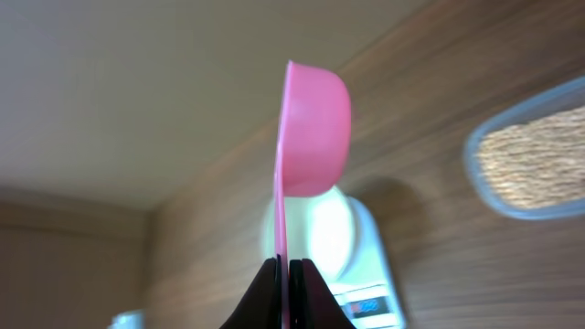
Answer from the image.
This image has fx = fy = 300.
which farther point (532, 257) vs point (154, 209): Point (154, 209)
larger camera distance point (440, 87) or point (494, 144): Point (440, 87)
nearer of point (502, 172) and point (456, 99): Point (502, 172)
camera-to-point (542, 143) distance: 31 cm
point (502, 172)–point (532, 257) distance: 11 cm
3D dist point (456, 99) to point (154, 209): 101 cm
